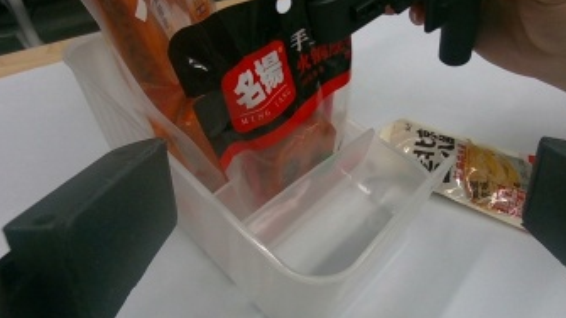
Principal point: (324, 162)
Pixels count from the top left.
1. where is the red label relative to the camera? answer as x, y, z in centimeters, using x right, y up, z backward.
(-3.1, 3.7, -17.3)
